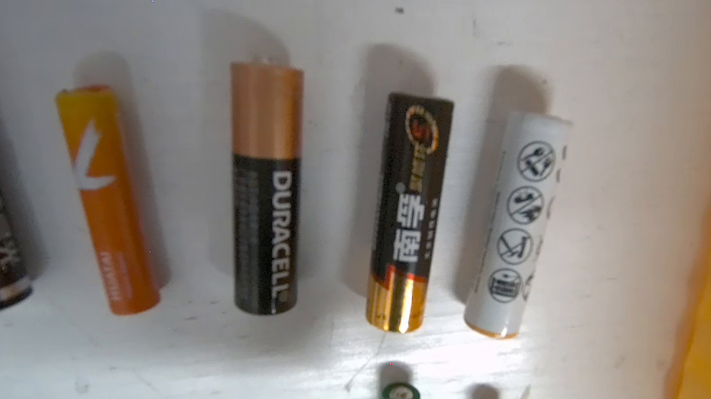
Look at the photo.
From end to end, how long is the batteries at (266, 193)?
about 2 inches
